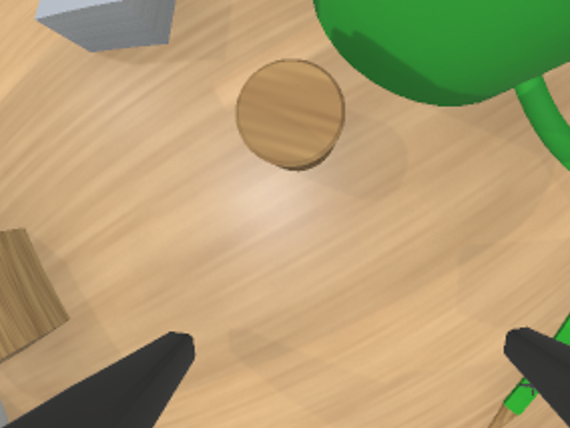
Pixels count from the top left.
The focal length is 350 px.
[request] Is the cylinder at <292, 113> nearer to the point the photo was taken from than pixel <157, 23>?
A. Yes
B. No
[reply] A
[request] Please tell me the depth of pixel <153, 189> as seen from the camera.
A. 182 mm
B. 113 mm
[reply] B
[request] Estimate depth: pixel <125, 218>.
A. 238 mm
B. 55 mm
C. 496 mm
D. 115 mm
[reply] D
